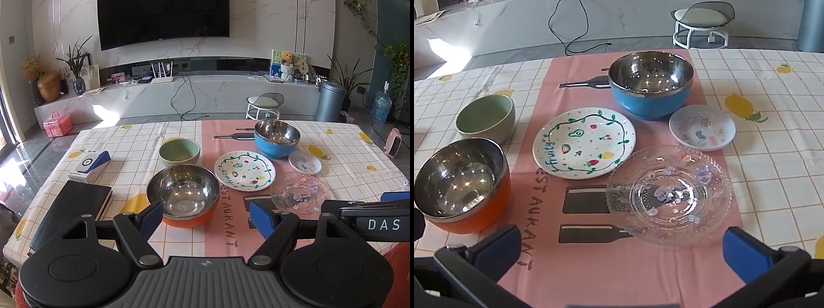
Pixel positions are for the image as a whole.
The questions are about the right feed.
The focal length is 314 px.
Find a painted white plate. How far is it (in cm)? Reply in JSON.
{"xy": [585, 142], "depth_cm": 44.1}
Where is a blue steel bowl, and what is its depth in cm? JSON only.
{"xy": [650, 83], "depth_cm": 47.6}
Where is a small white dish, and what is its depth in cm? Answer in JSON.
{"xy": [702, 127], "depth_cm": 45.1}
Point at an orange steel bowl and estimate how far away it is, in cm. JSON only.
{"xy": [461, 186], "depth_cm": 35.6}
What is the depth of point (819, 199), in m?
0.343
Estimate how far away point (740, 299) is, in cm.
6.4
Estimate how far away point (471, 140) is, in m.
0.366
